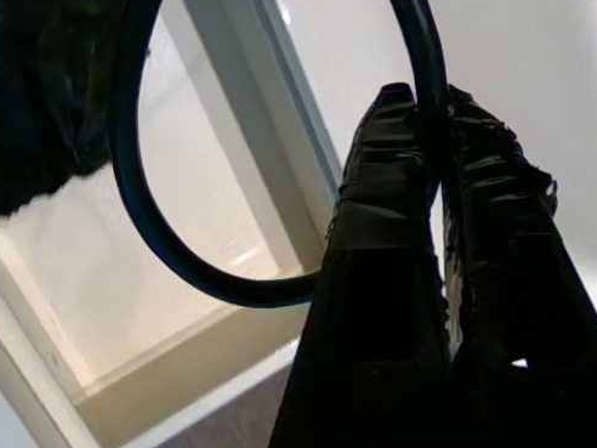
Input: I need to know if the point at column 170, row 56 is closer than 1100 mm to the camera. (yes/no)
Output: Yes.
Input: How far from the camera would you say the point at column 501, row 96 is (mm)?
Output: Approximately 414 mm.
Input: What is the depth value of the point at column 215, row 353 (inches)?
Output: Approximately 19.8 in.
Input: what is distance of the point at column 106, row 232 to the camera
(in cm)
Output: Approximately 48.2 cm.
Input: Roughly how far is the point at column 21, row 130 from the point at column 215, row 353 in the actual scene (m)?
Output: Approximately 0.203 m.
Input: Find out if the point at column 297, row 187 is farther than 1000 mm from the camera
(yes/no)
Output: No.
